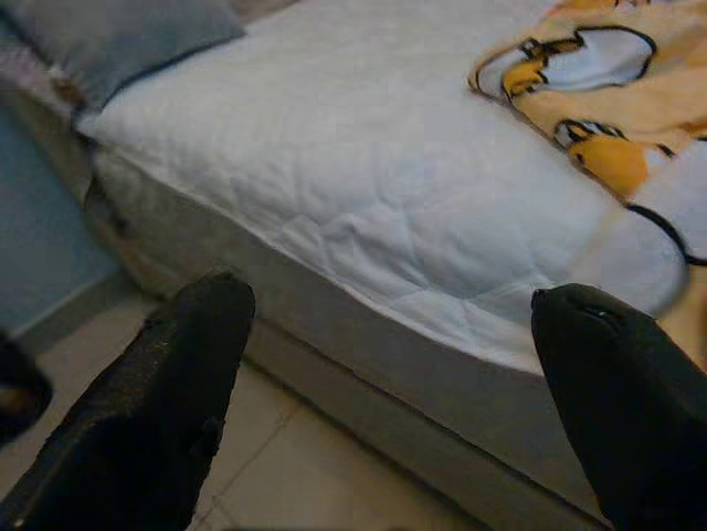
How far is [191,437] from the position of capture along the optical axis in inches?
2.78

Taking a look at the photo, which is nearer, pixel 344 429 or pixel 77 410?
pixel 77 410

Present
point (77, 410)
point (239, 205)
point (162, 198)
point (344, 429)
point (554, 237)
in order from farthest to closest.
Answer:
point (344, 429)
point (162, 198)
point (239, 205)
point (554, 237)
point (77, 410)

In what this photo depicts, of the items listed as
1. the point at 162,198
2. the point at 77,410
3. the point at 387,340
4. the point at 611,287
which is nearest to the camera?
the point at 77,410

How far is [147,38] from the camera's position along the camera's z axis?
0.894 metres

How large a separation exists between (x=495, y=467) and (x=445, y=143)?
39.0 cm

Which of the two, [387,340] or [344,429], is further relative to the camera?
[344,429]

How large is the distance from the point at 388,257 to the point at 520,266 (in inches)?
5.48

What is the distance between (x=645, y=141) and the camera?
0.390 meters

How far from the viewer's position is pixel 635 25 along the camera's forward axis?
47.8 cm

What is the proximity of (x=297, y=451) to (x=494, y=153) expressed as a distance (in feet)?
2.235

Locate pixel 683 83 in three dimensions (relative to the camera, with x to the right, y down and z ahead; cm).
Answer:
(30.4, -17.3, 42.6)

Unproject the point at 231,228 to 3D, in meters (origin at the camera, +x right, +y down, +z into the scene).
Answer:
(-0.185, -0.056, 0.657)

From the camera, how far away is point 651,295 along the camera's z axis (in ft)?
1.004

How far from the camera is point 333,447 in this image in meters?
0.879

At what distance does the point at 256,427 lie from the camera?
3.066 feet

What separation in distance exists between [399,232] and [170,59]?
29.66 inches

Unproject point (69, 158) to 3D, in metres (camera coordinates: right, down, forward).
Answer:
(-0.611, -0.229, 0.948)

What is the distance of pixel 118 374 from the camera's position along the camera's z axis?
0.064 metres

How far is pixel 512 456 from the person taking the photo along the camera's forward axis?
50.6 cm

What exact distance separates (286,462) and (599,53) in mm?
820

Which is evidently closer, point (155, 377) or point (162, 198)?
point (155, 377)

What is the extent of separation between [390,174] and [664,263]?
0.925 feet
